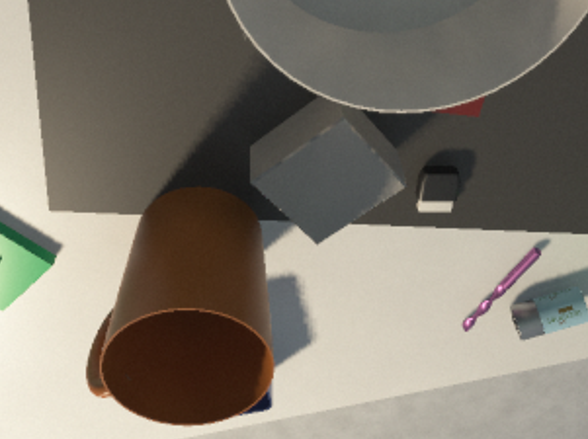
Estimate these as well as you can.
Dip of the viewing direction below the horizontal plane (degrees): 52
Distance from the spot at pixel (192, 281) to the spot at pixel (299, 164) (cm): 8.6
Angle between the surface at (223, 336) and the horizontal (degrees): 87
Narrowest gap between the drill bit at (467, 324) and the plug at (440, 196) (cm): 7.5
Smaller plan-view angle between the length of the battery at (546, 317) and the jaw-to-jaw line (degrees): 16
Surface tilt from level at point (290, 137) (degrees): 90
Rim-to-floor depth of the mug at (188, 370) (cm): 10.7
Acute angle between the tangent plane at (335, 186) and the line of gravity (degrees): 90
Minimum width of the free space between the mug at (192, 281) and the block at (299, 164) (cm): 2.9
